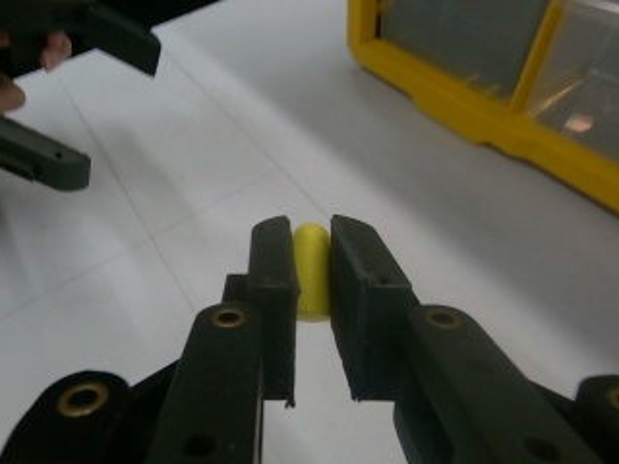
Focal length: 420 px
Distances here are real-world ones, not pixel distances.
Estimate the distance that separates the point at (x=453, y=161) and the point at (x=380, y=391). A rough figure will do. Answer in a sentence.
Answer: Between the point at (x=453, y=161) and the point at (x=380, y=391), the distance is 0.22m.
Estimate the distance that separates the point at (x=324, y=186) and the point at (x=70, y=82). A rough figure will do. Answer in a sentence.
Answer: Between the point at (x=324, y=186) and the point at (x=70, y=82), the distance is 0.26m.
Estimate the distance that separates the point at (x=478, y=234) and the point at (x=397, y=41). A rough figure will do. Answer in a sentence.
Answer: Between the point at (x=478, y=234) and the point at (x=397, y=41), the distance is 0.16m.
